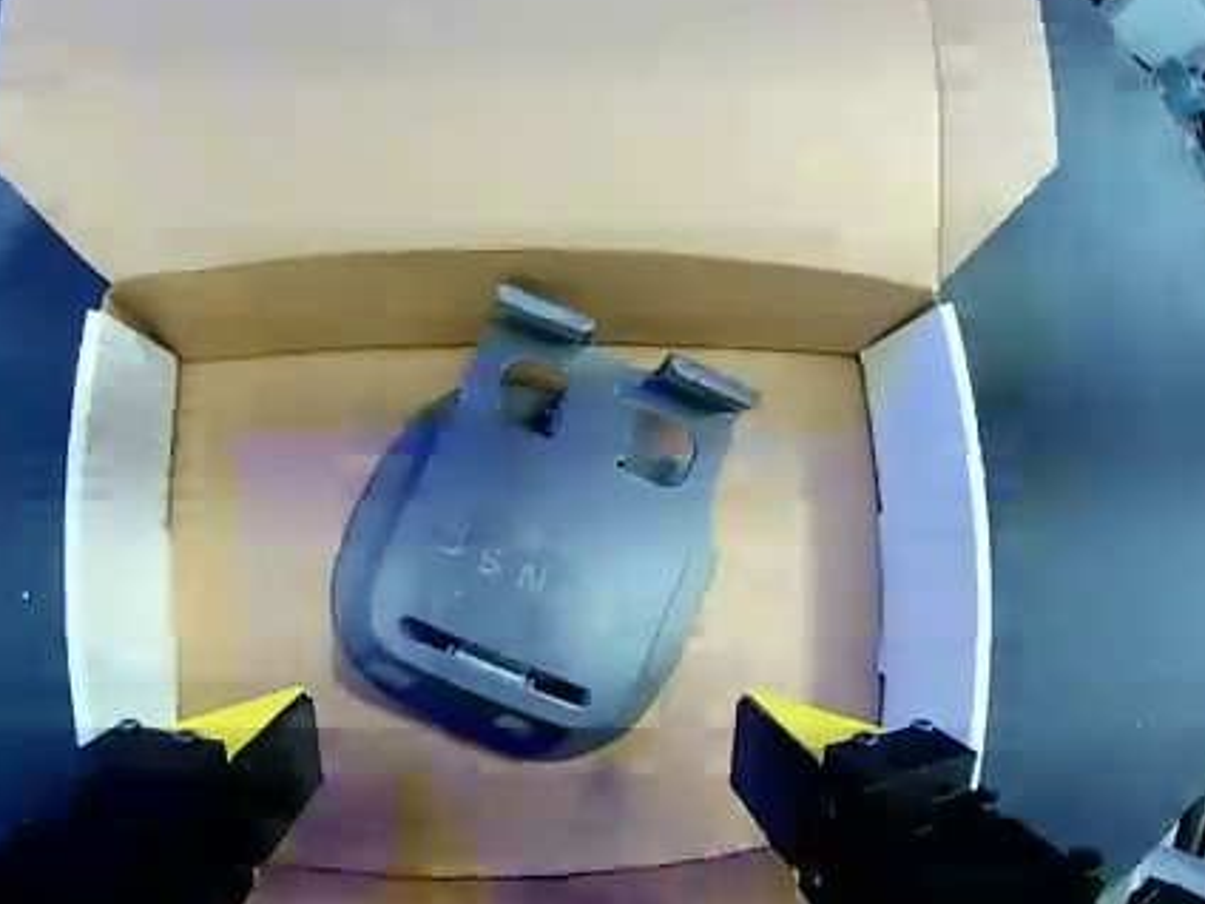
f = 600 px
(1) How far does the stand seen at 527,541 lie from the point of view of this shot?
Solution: 0.114 m
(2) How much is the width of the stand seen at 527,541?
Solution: 0.073 m
